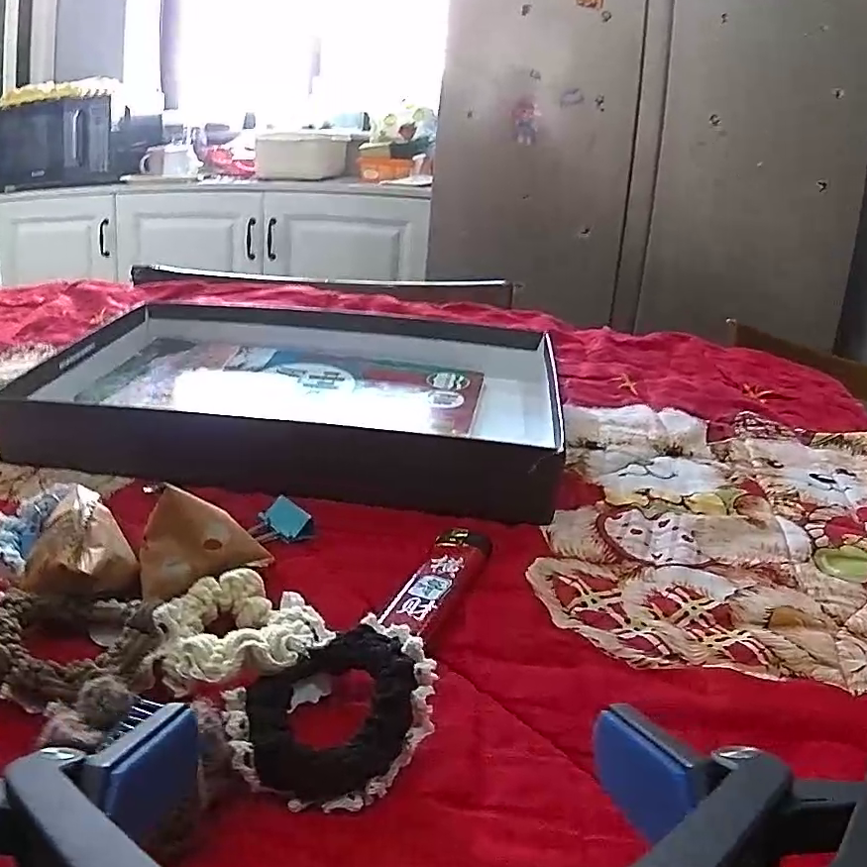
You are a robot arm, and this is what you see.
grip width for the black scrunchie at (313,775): 0.056 meters
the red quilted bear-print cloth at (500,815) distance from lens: 0.210 meters
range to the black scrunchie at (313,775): 0.206 meters
